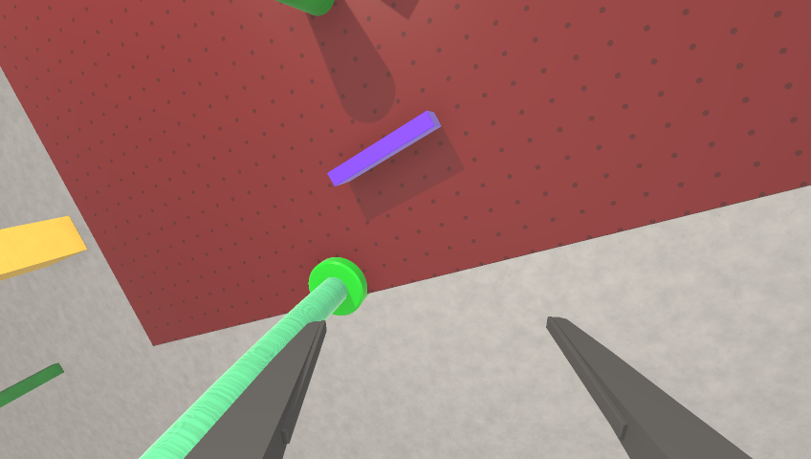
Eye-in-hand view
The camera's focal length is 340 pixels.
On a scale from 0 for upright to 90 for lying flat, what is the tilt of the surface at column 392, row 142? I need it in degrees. 89
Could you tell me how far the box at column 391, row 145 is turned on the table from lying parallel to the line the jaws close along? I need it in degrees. 29
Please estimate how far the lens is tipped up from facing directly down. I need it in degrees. 22
